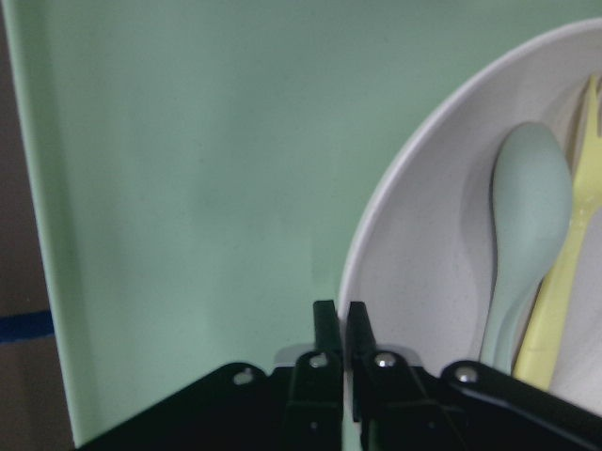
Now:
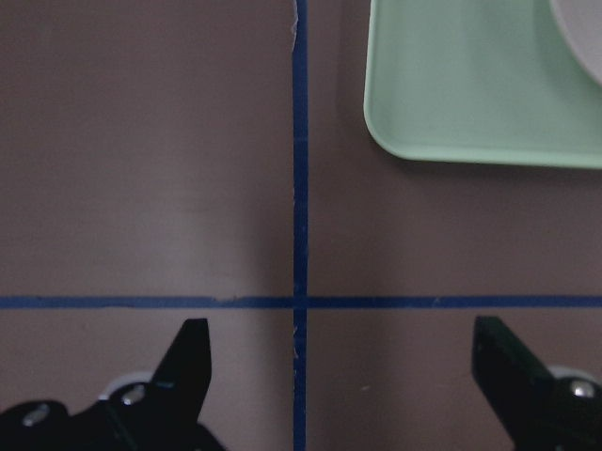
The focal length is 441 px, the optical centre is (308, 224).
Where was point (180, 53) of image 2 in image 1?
out of view
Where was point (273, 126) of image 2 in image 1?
out of view
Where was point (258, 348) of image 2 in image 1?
out of view
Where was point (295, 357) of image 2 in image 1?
out of view
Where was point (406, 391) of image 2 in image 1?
out of view
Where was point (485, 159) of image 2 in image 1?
out of view
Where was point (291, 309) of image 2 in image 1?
out of view
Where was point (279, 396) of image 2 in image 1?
out of view
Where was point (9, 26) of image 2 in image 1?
out of view
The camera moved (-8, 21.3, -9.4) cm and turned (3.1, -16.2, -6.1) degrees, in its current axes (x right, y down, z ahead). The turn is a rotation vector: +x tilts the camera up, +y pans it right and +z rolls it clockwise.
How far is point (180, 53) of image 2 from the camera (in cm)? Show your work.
Same point in image 1: out of view, so can't triangulate
Estimated depth ≈ 27.3 cm
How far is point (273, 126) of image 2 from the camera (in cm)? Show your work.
Same point in image 1: out of view, so can't triangulate
Estimated depth ≈ 28.5 cm
